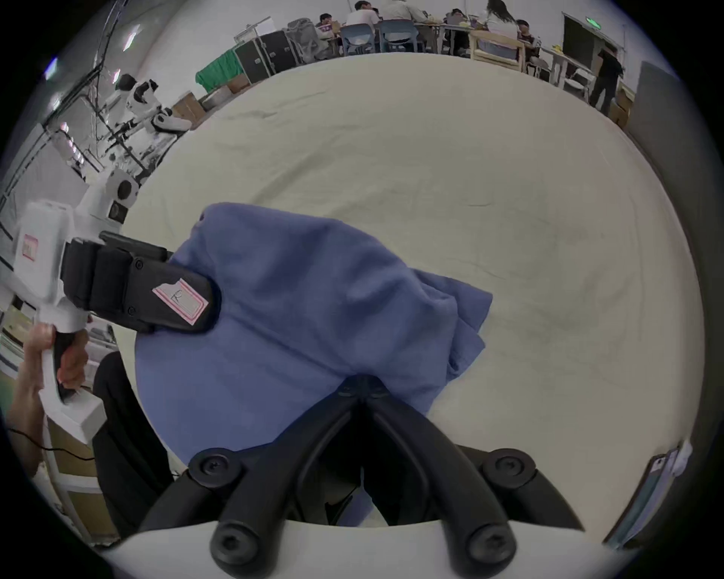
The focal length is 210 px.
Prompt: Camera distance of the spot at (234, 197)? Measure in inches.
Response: 9.5 in

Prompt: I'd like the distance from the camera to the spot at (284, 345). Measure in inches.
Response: 4.7 in

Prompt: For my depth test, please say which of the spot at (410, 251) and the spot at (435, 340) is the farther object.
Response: The spot at (410, 251)

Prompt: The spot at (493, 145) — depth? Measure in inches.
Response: 7.8 in

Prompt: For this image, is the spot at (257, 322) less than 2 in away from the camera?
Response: No

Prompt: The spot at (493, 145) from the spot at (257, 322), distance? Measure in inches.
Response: 12.6 in

